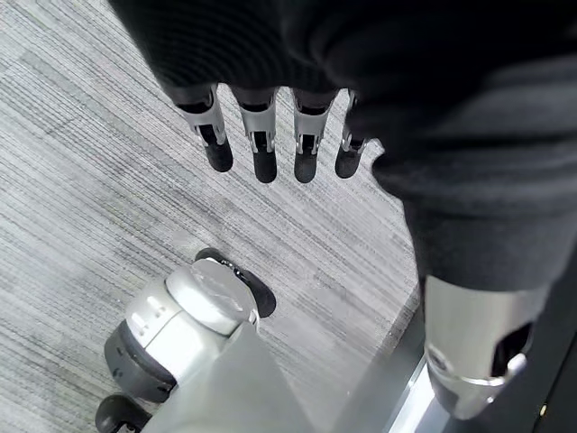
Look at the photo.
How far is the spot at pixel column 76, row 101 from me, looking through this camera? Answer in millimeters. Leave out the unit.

479

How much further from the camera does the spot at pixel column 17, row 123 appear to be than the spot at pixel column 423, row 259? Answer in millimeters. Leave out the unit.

387

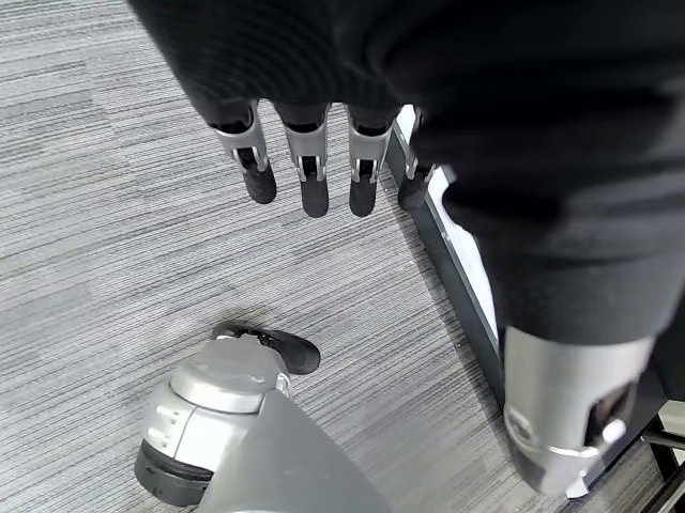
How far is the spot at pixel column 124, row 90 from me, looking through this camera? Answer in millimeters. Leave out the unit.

553

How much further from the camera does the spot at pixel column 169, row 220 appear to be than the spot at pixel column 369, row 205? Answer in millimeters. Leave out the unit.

351

